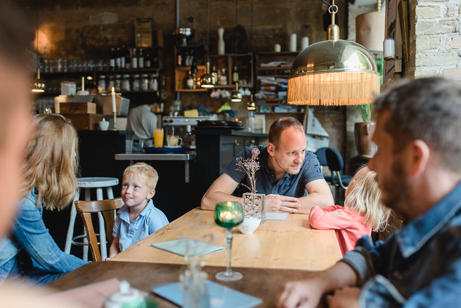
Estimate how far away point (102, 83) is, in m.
7.703
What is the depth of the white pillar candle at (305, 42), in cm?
705.9
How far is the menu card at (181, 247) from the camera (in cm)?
153.4
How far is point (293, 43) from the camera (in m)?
7.168
